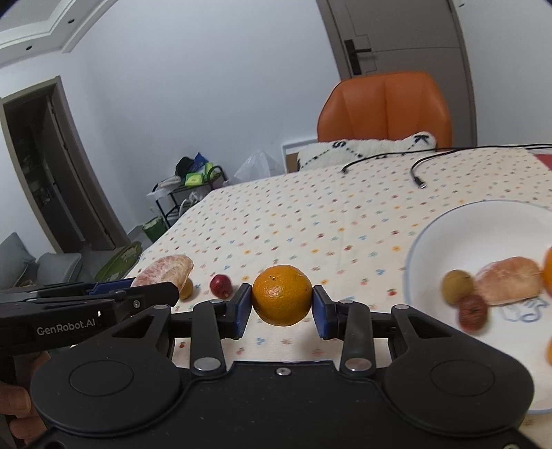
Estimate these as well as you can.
Prompt: How far is the white bowl near x=449, y=224 from me, looking through this camera, in inches? Return JSON.
Response: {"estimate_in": 8}

Prompt: How far is the orange near x=282, y=294 from me, looking through this camera, in inches? Return JSON.
Response: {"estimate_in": 5}

Prompt: How far is the surface at x=132, y=126 from me, looking through this camera, in inches? Return JSON.
Response: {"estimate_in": 75}

Prompt: How far is the surface at x=104, y=213 from me, looking through this camera, in inches? Return JSON.
Response: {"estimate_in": 90}

Prompt: How far is the surface at x=456, y=100 from me, looking through this camera, in inches? Return JSON.
Response: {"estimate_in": 49}

